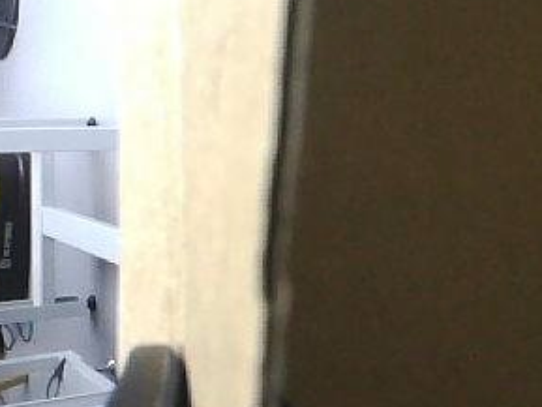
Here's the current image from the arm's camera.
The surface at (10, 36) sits 3.251 metres from the camera.
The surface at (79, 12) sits 2.770 metres from the camera.
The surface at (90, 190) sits 2.642 metres from the camera.
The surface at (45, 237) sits 2.770 metres from the camera.
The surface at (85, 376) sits 2.571 metres from the camera.
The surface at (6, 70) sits 3.300 metres from the camera.
